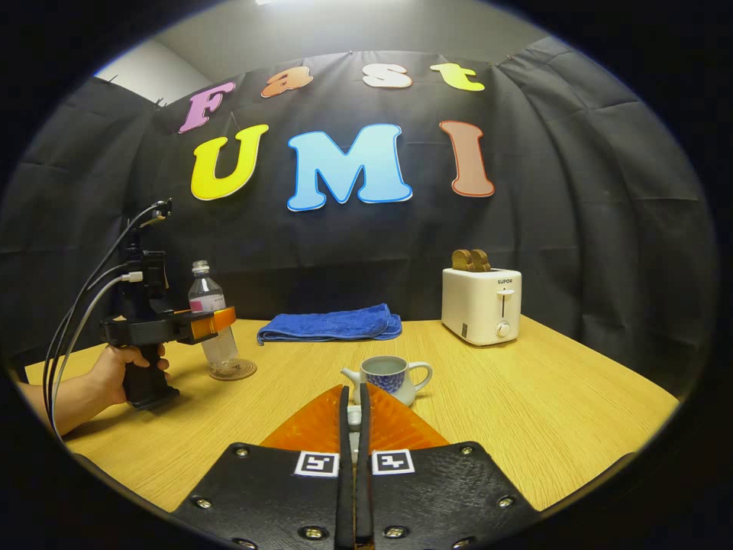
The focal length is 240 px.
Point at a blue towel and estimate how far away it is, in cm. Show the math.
Location: (362, 323)
Edge pixels: (264, 326), (400, 320)
Size in pixels = sqrt((400 - 264)^2 + (326 - 320)^2) = 136 px
Real size: about 34.3 cm
Distance = focal length * real size / size in pixels = 240 * 34.3 / 136 = 60.5 cm
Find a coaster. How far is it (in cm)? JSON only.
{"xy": [243, 369], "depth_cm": 38.1}
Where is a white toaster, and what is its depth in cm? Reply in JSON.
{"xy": [481, 295], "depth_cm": 41.9}
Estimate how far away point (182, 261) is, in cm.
70.4
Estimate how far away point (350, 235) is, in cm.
65.7
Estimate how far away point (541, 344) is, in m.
0.38
